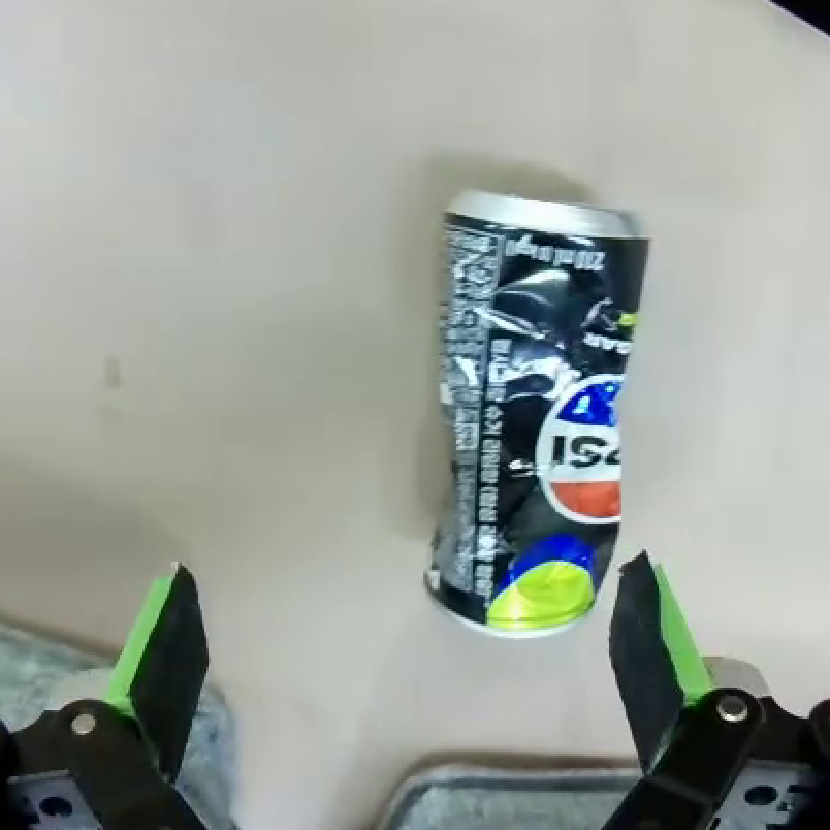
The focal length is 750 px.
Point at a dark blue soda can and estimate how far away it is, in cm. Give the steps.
Location: (533, 413)
Opposite edges: (442, 408), (618, 426)
Span in the image = sqrt((618 - 442)^2 + (426 - 408)^2) = 177 px
Actual span ≈ 4.4 cm
Depth = focal length * actual span / span in the image = 750 * 4.4 / 177 = 18.6 cm
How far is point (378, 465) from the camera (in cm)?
22.5
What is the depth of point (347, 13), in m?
0.19
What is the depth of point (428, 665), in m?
0.25
